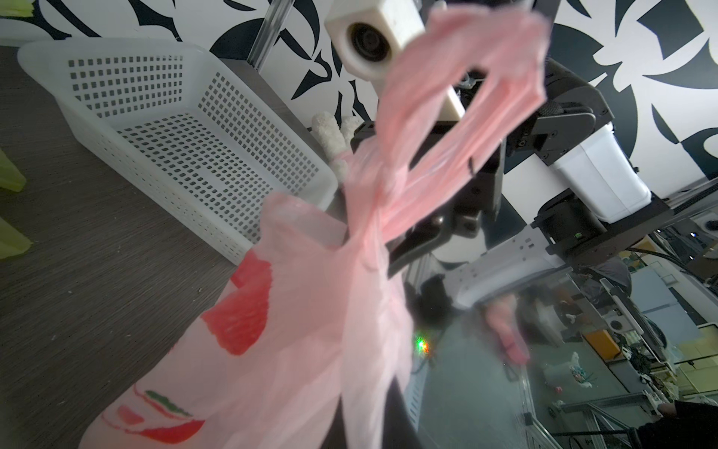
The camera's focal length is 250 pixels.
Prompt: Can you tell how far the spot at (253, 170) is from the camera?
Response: Its depth is about 519 mm.

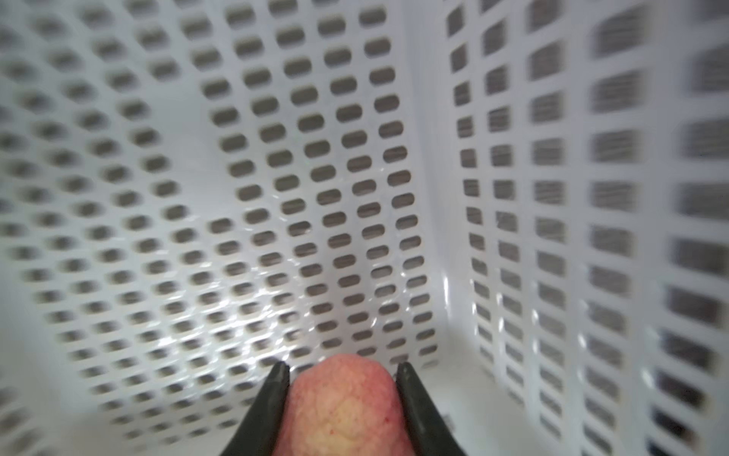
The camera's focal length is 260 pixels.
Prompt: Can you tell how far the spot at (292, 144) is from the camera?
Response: Its depth is about 102 mm.

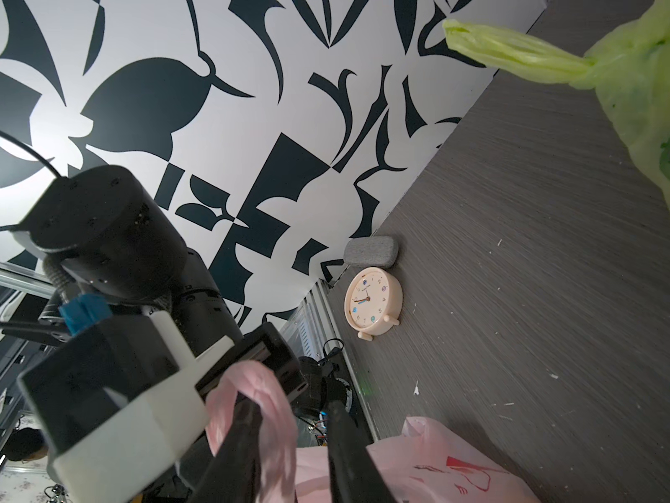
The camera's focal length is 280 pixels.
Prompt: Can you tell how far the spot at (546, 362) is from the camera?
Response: Its depth is about 358 mm.

